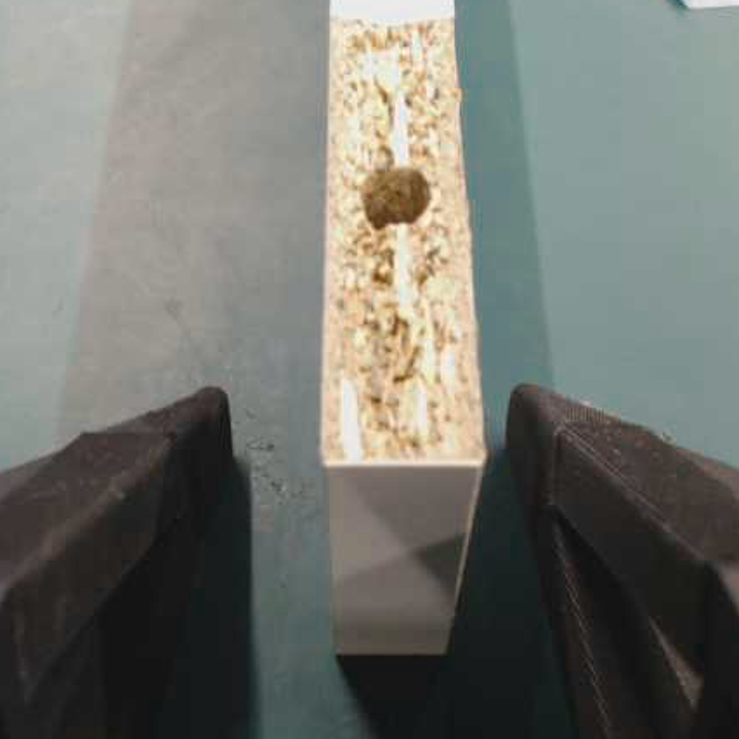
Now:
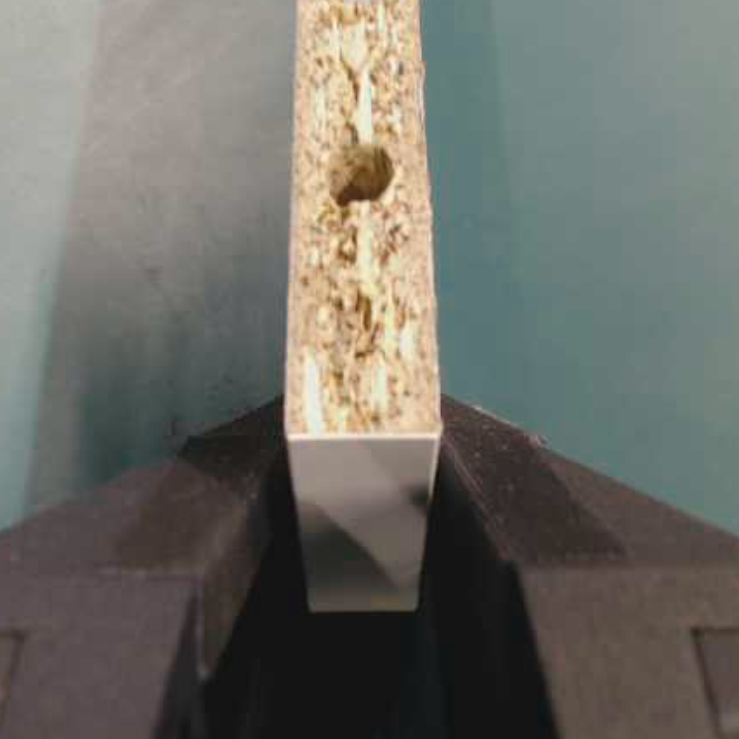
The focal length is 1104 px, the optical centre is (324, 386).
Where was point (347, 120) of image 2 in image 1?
[382, 143]
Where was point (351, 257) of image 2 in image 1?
[388, 280]
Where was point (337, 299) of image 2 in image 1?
[374, 322]
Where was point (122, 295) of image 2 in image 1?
[141, 328]
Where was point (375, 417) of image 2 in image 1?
[415, 443]
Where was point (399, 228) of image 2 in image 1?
[438, 251]
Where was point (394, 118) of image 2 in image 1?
[431, 142]
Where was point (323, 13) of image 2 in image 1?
[356, 37]
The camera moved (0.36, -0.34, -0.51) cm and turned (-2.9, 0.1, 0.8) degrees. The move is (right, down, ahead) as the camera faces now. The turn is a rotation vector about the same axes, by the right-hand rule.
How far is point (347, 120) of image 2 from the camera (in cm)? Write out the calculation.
Match in image 1: (382, 143)
Lens distortion: small
Corrected for the turn = (382, 143) rotated by (2.9, -0.1, -0.8) degrees = (377, 83)
Parallax in y = 83 - 120 = -37 px
Pixels from centre = 83 - 386 = -303 px
Depth = (focal length × move down - pixels from centre × move ahead) / parallax = (1104 × (-0.34) - (-303) × (-0.51)) / (-37) = (-375.36 - 154.53) / (-37) = -529.89 / (-37) = 14.3 cm
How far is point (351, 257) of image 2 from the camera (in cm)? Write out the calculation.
Match in image 1: (388, 280)
Lens distortion: small
Corrected for the turn = (388, 280) rotated by (2.9, -0.1, -0.8) degrees = (385, 222)
Parallax in y = 222 - 257 = -35 px
Pixels from centre = 222 - 386 = -164 px
Depth = (focal length × move down - pixels from centre × move ahead) / parallax = (1104 × (-0.34) - (-164) × (-0.51)) / (-35) = (-375.36 - 83.64) / (-35) = -459 / (-35) = 13.1 cm
